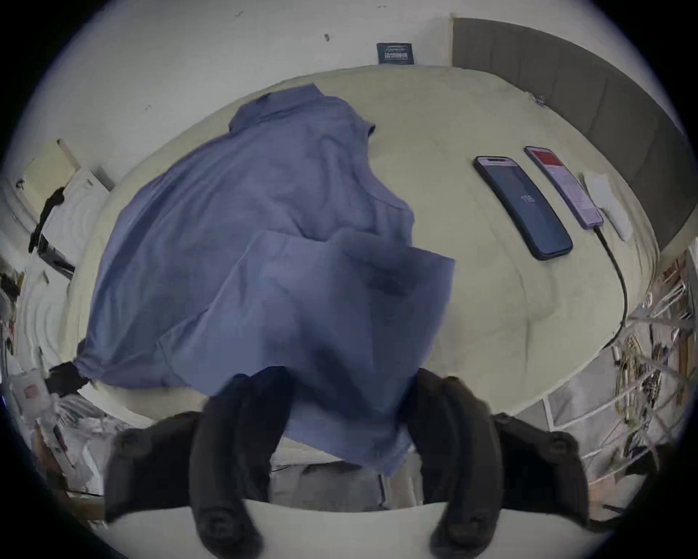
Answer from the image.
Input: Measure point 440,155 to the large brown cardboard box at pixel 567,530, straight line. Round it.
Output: I don't see any large brown cardboard box in this image.
Input: At which pixel can you see the shirt, and how far away, in centimetres?
Output: 321,303, 17 centimeters
